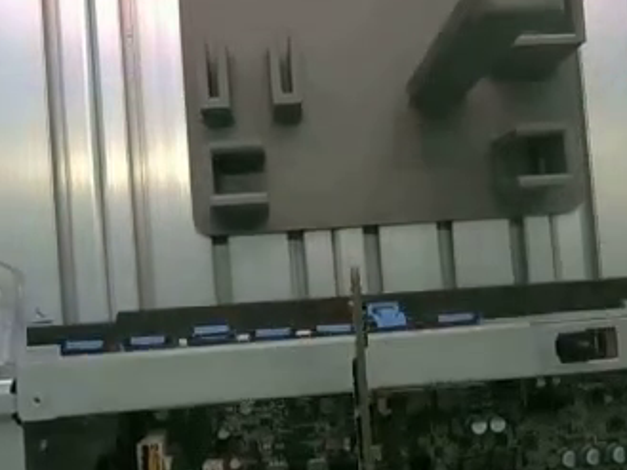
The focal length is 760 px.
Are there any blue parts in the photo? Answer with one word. Yes
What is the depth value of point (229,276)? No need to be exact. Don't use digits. Three hundred ninety-four millimetres
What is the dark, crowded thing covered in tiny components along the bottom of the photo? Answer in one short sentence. It is a circuit board.
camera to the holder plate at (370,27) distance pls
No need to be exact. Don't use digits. Four hundred seven millimetres
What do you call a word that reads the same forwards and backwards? A palindrome
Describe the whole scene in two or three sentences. A grey plate with several raised holders sits on a ridged, shiny metal surface. Below it, a light metal strip runs across the view beside a row of small blue pieces, with a circuit board along the bottom. A thin upright piece stands in front of the strip near the middle.
